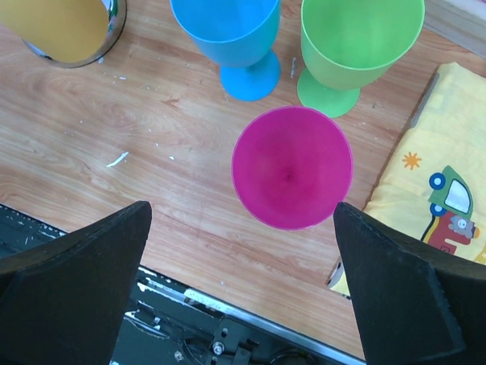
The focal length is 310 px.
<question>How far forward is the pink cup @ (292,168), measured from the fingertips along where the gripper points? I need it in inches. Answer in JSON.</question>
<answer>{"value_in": 4.7}</answer>
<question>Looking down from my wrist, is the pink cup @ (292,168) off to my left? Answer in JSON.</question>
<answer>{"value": false}</answer>
